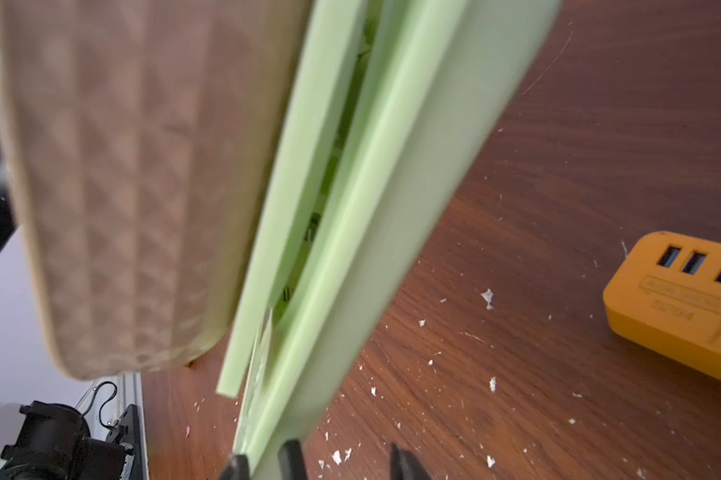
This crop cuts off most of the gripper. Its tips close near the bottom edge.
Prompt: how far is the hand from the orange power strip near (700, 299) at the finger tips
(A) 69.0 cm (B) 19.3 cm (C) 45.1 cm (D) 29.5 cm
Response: B

